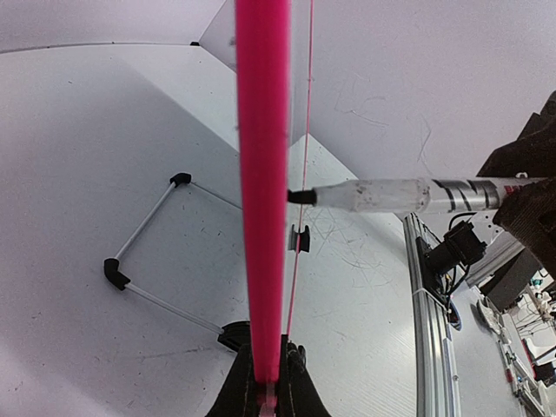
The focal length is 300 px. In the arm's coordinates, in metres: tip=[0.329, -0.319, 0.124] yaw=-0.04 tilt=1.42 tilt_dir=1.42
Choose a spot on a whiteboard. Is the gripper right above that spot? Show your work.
Whiteboard: at (195, 252)
Spot straight below the gripper: (166, 407)
Error right in the image ≈ -0.005 m (as if seen from straight overhead; perspective puts the point's pixel right of the landing spot)
Error up in the image ≈ 0.140 m
Image right, in the arm's axes = (cos(yaw), sin(yaw)) = (cos(-0.04), sin(-0.04)) = (0.999, -0.040)
Image up, in the arm's axes = (-sin(yaw), cos(yaw)) = (0.040, 0.999)
Move = error right · image right + error up · image up = -0.005 · (0.999, -0.040) + 0.140 · (0.040, 0.999) = (0.001, 0.140) m
New position = tip + move = (0.329, -0.319) + (0.001, 0.140) = (0.330, -0.179) m
Distance to move = √(0.001² + 0.140²) = 0.140 m
Lined up (within 0.02 m)? 0.140 ≥ 0.02, so no
